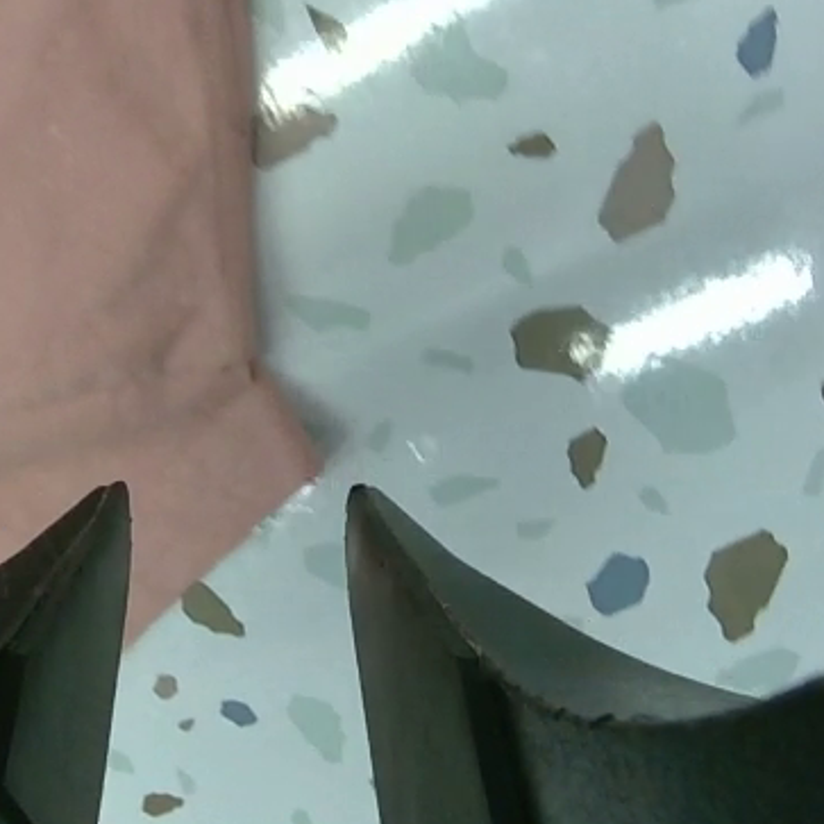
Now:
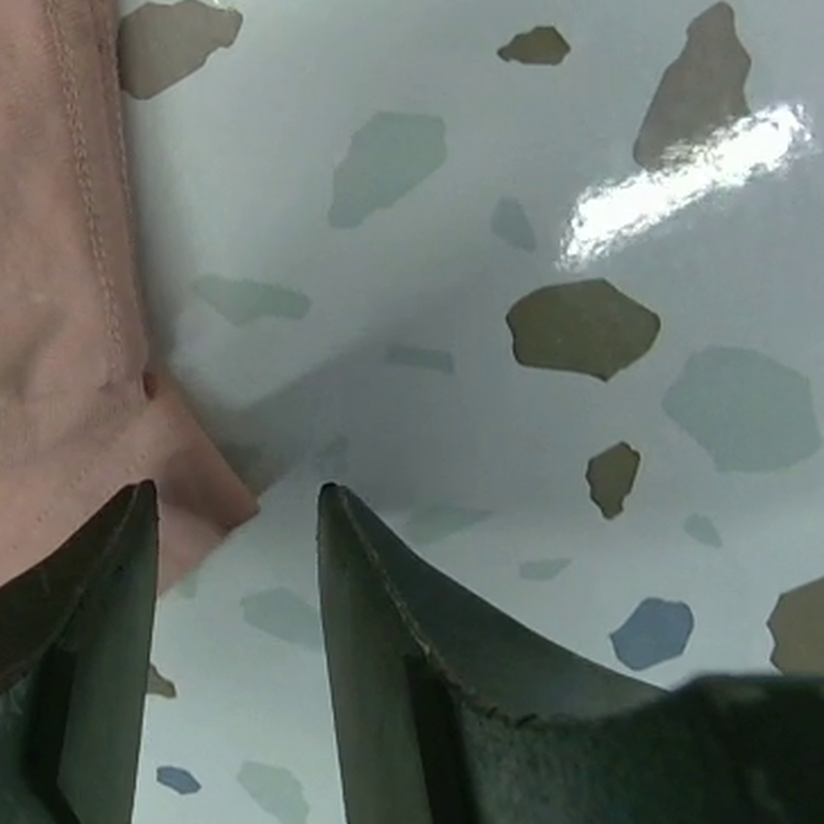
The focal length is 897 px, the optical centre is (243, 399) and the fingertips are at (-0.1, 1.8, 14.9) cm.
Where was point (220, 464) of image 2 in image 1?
[299, 434]
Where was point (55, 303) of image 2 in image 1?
[195, 304]
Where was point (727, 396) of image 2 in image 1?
[668, 395]
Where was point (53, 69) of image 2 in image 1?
[211, 144]
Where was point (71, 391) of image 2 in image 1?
[198, 370]
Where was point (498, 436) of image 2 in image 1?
[503, 421]
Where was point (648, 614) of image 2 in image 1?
[615, 567]
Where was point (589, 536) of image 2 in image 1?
[569, 502]
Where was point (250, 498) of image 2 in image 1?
[319, 462]
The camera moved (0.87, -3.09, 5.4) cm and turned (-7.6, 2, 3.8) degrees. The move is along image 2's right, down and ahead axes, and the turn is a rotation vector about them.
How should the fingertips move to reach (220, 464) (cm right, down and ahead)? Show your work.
Same point in image 1: (299, 434)
Lens distortion: small
Without the rotation = (299, 434) rotated by (7.6, -2, -3.8) degrees = (266, 312)
Disparity in y = 312 - 464 = -152 px
Pixels from centre = 312 - 399 = -87 px
Depth = (focal length × move down - pixels from centre × move ahead) / disparity = (897 × (-3.09) - (-87) × 5.4) / (-152) = (-2771.73 - (-469.8)) / (-152) = -2301.93 / (-152) = 15.1 cm
Right of the camera = (x - centre x) × depth / focal length = (220 - 243) × 15.1 / 897 = -0.4 cm
Down from the camera = (y - centre y) × depth / focal length = (464 - 399) × 15.1 / 897 = 1.1 cm
From the fingertips = (right, down, depth) - fingertips = (-0.4, 1.1, 15.1) - (-0.1, 1.8, 14.9) = (-0.3, -0.7, 0.2) cm
Between the fingers? maybe
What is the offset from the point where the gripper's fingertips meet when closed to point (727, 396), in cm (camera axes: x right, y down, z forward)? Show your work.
Same point in image 1: (668, 395)
Lens distortion: small
Without the rotation = (668, 395) rotated by (7.6, -2, -3.8) degrees = (630, 249)
Disparity in y = 249 - 396 = -147 px
Pixels from centre = 249 - 399 = -150 px
Depth = (focal length × move down - pixels from centre × move ahead) / disparity = (897 × (-3.09) - (-150) × 5.4) / (-147) = (-2771.73 - (-810)) / (-147) = -1961.73 / (-147) = 13.3 cm
Right of the camera = (x - centre x) × depth / focal length = (727 - 243) × 13.3 / 897 = 7.2 cm
Down from the camera = (y - centre y) × depth / focal length = (396 - 399) × 13.3 / 897 = 0.0 cm
From the fingertips = (right, down, depth) - fingertips = (7.2, 0.0, 13.3) - (-0.1, 1.8, 14.9) = (7.3, -1.8, -1.6) cm
Between the fingers? no
